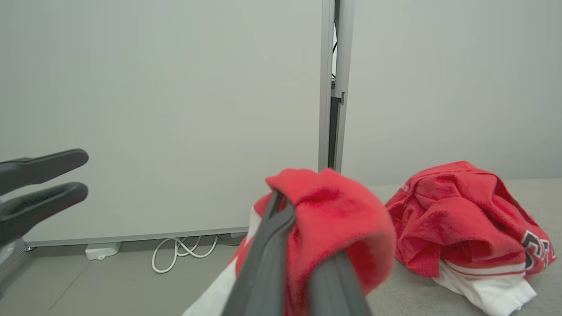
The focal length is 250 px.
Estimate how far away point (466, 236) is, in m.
0.22
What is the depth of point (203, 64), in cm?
62.2
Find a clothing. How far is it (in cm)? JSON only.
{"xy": [490, 229], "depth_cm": 21.8}
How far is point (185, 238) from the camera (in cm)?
89.5
